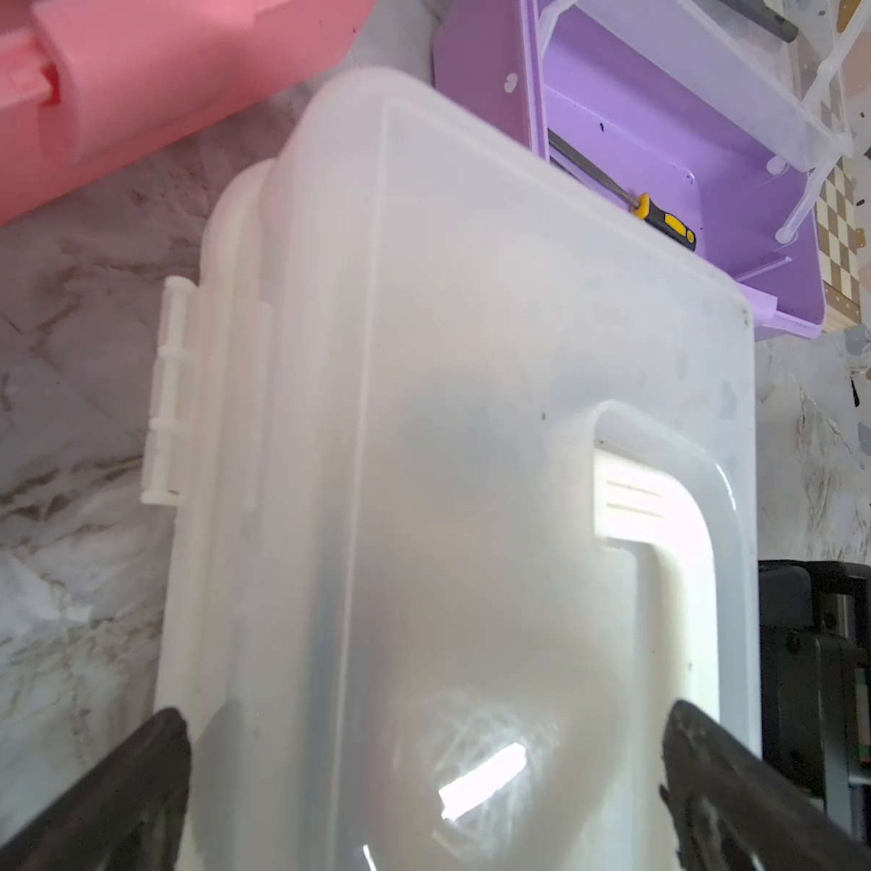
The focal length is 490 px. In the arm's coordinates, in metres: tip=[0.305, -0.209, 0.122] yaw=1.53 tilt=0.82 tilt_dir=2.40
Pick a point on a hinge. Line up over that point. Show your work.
Hinge: at (171, 393)
Going straight down, the gripper lands at: (395, 711)
Error right in the picture ≈ -0.044 m
Error up in the picture ≈ 0.064 m
Picture right, in the arm's axes = (cos(yaw), sin(yaw)) = (cos(1.53), sin(1.53)) = (0.041, 0.999)
Picture up, in the arm's axes = (-sin(yaw), cos(yaw)) = (-0.999, 0.041)
Move = error right · picture right + error up · picture up = -0.044 · (0.041, 0.999) + 0.064 · (-0.999, 0.041) = (-0.066, -0.041) m
New position = tip + move = (0.305, -0.209) + (-0.066, -0.041) = (0.239, -0.250) m
Distance to move = √((-0.066)² + (-0.041)²) = 0.078 m
Lined up to begin with (within 0.02 m)? 0.078 ≥ 0.02, so no
